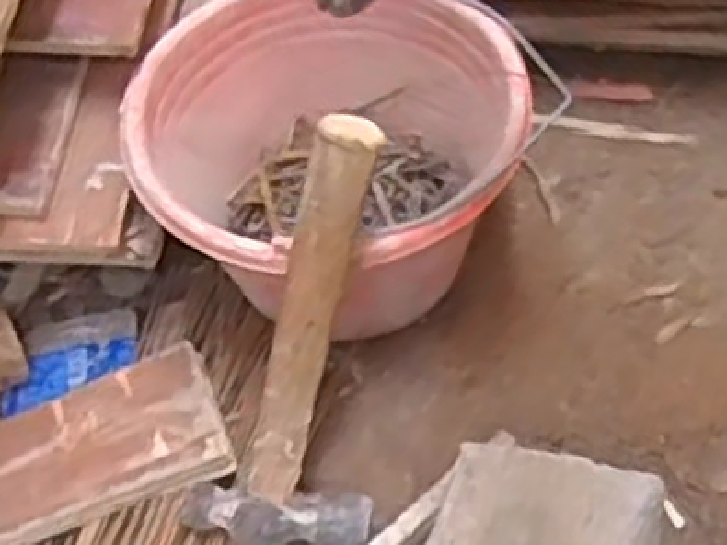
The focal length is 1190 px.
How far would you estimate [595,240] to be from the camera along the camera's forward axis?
2.917ft

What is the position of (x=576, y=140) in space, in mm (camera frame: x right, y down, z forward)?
(173, -106, 947)

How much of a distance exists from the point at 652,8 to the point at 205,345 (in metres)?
0.416

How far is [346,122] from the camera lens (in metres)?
0.623

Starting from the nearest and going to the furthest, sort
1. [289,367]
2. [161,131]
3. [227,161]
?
[289,367] < [161,131] < [227,161]

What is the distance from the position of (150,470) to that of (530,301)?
28.5 cm

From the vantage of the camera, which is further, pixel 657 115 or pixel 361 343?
pixel 657 115

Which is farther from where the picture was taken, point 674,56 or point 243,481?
point 674,56

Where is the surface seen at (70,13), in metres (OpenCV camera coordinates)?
(-0.186, -0.166, 0.781)

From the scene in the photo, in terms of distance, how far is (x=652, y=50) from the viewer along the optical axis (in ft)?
3.101

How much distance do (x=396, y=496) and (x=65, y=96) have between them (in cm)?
34.0

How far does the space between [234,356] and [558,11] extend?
35.2 centimetres

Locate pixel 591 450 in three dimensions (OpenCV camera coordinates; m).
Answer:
(0.158, 0.122, 0.816)

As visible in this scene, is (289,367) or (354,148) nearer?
(354,148)

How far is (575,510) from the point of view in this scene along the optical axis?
66.2 centimetres

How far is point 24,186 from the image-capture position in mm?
777

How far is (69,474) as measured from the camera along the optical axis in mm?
781

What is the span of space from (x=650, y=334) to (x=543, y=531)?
24.5cm

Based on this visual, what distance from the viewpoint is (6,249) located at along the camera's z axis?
782 mm

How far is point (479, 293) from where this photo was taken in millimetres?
862

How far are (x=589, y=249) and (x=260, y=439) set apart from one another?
0.985 feet

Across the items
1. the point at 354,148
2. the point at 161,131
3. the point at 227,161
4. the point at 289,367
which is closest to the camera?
the point at 354,148

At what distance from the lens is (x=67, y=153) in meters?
0.793
